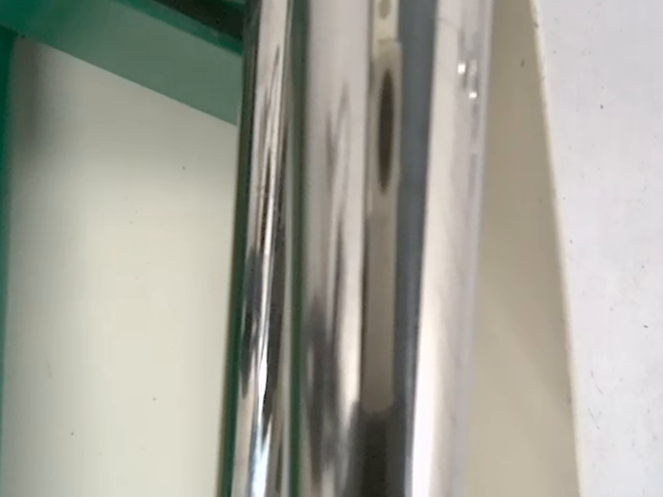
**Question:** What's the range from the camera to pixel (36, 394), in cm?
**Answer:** 19.5 centimetres

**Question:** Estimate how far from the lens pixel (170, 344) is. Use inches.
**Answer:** 7.9 inches

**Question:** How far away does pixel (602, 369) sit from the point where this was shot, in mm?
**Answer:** 228 millimetres

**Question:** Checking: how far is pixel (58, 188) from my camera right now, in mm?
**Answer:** 193 millimetres

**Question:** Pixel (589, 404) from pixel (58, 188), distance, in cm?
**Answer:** 18.8 centimetres

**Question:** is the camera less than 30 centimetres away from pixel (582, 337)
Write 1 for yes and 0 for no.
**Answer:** 1

